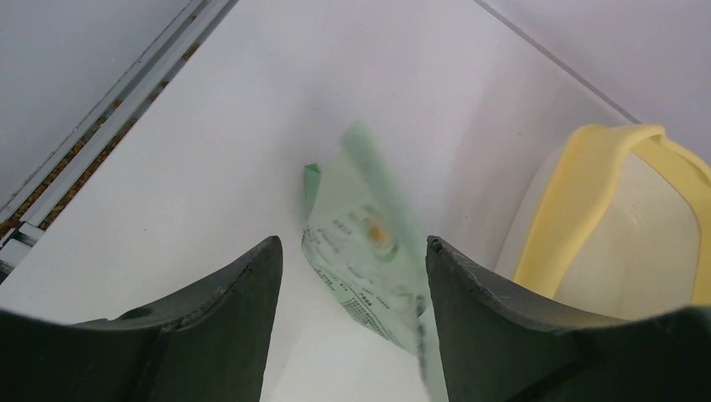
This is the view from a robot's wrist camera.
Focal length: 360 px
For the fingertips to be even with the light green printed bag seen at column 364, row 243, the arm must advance 11.5 centimeters.
